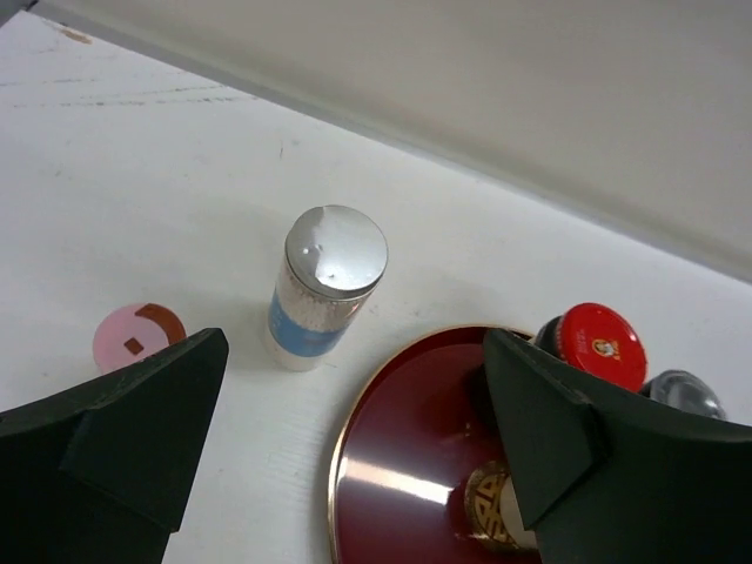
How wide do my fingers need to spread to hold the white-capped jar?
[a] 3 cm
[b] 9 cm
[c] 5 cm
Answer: [c]
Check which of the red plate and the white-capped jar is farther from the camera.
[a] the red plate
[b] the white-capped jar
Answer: [a]
